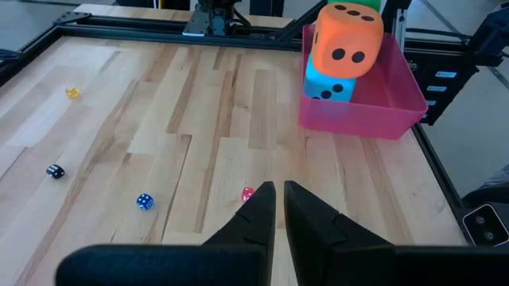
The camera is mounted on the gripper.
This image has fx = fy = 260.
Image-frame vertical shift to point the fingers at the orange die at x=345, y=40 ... up
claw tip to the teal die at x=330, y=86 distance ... 13 inches
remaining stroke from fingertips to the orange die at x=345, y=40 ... 10 inches
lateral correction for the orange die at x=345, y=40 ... right
